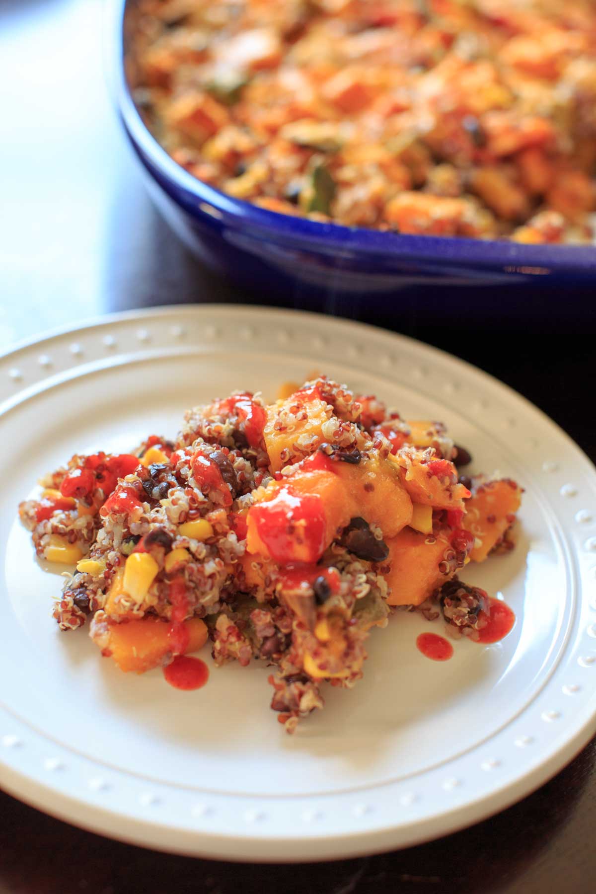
What is the longest dimension of the butternut squash cube at [146, 642]?
About 2.7 cm

What is the longest dimension of the cooked quinoa at [270, 537]?
About 12.4 cm

Along the viewing direction, how far away is the butternut squash cube at [146, 642]?
About 33.0 cm

